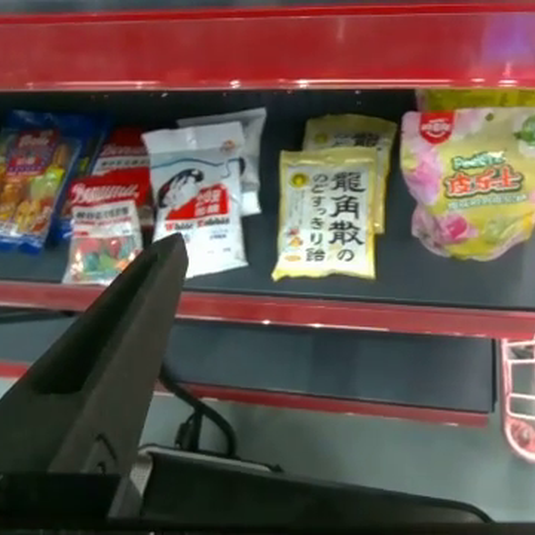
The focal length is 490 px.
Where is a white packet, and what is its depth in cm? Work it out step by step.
Position in the image: (195, 153)
Endpoints: (192, 128), (207, 274)
Span in pixels = sqrt((207 - 192)^2 + (274 - 128)^2) = 147 px
Real span ≈ 20.6 cm
Depth = focal length * real span / span in pixels = 490 * 20.6 / 147 = 68.7 cm
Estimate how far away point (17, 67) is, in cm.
26.2
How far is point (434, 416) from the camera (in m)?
0.945
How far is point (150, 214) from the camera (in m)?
0.690
